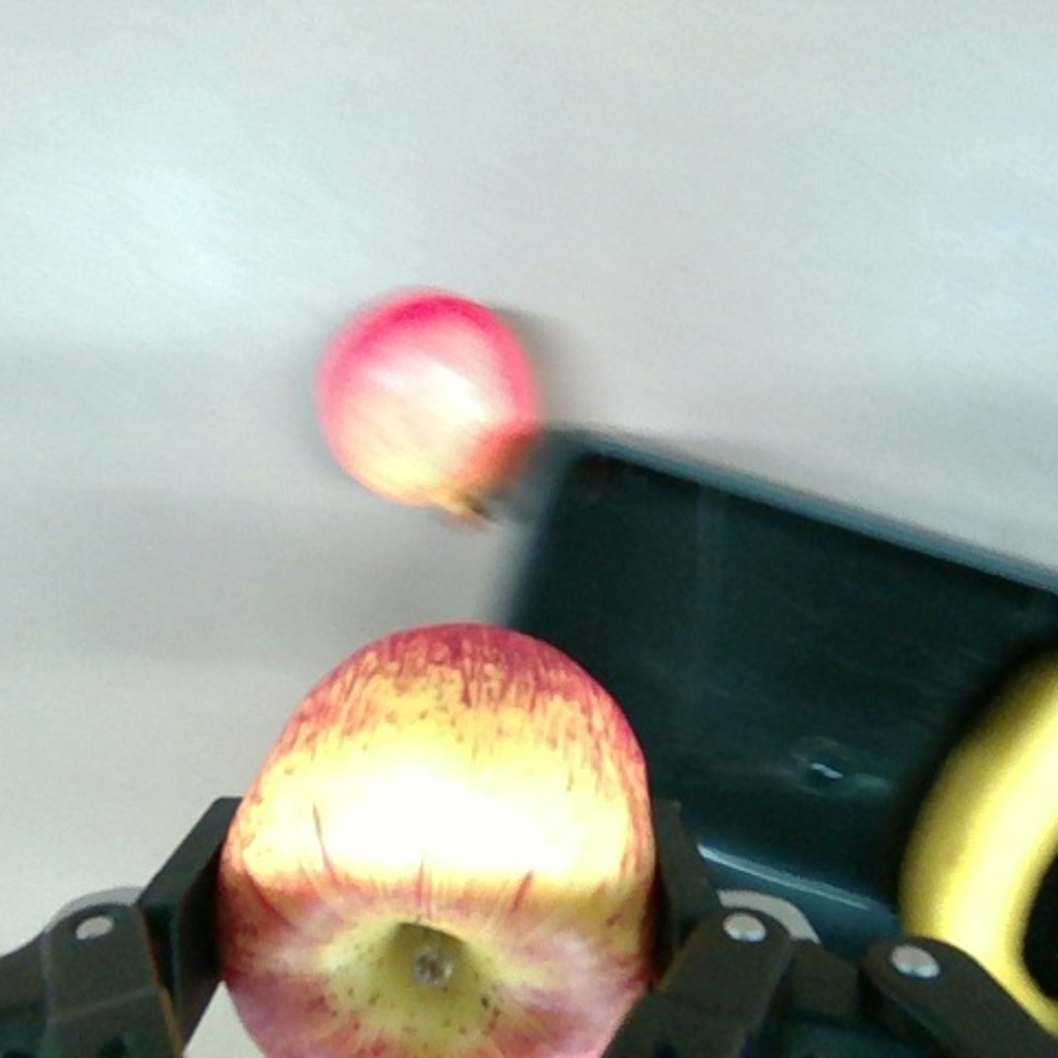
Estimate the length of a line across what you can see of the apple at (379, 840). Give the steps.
Physical size: about 6.4 cm
Endpoints: (225, 840), (653, 840)
Apparent size = 653 - 225 = 428 px
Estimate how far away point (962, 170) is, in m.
0.313
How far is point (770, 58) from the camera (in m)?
0.311
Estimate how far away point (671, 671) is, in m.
0.374
